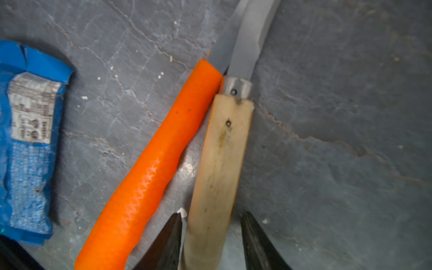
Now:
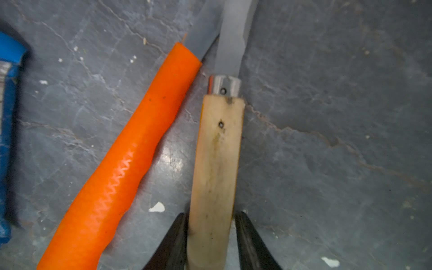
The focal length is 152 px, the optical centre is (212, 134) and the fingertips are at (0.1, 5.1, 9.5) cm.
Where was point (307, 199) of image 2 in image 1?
[333, 211]
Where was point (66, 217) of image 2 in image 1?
[100, 218]
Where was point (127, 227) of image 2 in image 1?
[152, 230]
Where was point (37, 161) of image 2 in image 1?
[76, 167]
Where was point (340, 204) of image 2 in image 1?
[372, 218]
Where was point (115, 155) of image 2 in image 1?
[144, 162]
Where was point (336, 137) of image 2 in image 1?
[364, 147]
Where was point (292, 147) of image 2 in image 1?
[315, 157]
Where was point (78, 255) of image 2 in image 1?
[110, 254]
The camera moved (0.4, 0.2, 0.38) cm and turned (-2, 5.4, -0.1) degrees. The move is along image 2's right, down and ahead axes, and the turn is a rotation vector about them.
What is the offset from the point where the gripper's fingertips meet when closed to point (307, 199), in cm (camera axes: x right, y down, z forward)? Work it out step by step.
Match in image 1: (333, 211)
Lens distortion: small
Without the rotation = (333, 211) rotated by (2, -5.4, 0.1) degrees = (309, 200)
Disparity in x = 309 − 307 = 2 px, too small to triangulate
Estimated depth ≈ 9.0 cm
Right of the camera ≈ 5.7 cm
Down from the camera ≈ 3.6 cm
Offset = (right, down, depth) − fingertips = (5.7, 3.6, 9.0) − (0.1, 5.1, 9.5) = (5.6, -1.5, -0.5) cm
Would the fingertips close on that exact spot? no
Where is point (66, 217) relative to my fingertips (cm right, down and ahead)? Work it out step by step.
Match in image 1: (100, 218)
Lens distortion: small
Without the rotation = (100, 218) rotated by (2, -5.4, 0.1) degrees = (79, 217)
Disparity in x = 79 − 66 = 13 px
Pixels from centre = 79 − 212 = -133 px
Depth = (focal length × move right − pixels from centre × move ahead) ÷ disparity = (152 × 0.4 − (-133) × 0.38) ÷ 13 = (60.8 − (-50.54)) ÷ 13 = 111.34 ÷ 13 = 8.6 cm
Right of the camera ≈ -8.4 cm
Down from the camera ≈ 4.4 cm
Offset = (right, down, depth) − fingertips = (-8.4, 4.4, 8.6) − (0.1, 5.1, 9.5) = (-8.5, -0.7, -0.9) cm
Would the fingertips close on that exact spot? no
